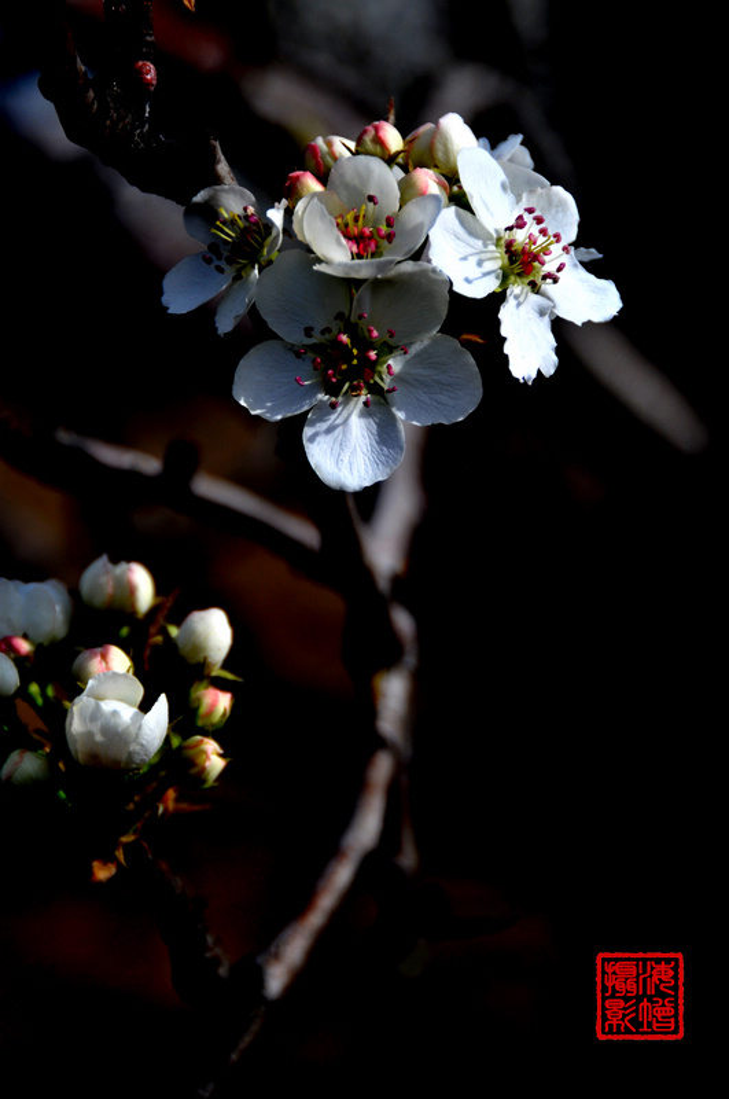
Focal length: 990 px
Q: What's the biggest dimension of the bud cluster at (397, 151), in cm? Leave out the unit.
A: 2.7
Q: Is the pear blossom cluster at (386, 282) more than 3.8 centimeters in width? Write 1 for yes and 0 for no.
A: 1
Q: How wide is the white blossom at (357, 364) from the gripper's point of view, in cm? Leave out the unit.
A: 3.1
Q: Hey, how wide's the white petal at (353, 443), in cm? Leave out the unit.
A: 1.3
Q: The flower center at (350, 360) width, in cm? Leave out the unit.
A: 1.5
